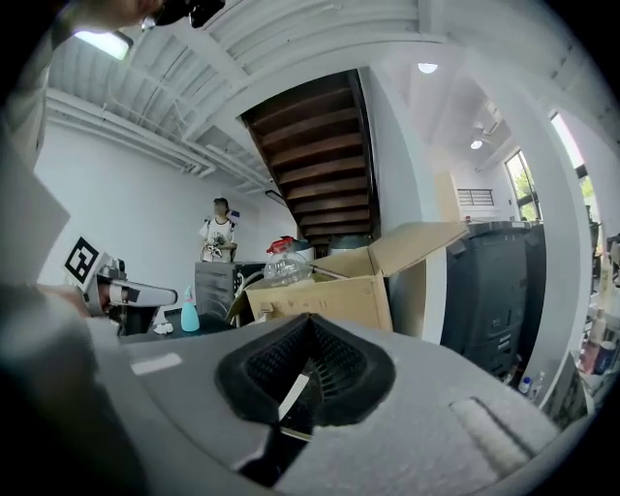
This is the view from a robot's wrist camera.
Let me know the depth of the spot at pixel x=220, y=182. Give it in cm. 231.0 centimeters
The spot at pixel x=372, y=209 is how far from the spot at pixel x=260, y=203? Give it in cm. 249.1 centimeters
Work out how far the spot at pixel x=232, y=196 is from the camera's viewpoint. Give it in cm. 257.5 centimeters
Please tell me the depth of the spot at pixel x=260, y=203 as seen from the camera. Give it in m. 3.267 meters
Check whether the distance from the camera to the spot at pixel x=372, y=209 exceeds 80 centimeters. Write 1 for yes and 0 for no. 1
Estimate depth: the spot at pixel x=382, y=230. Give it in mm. 1988 millimeters
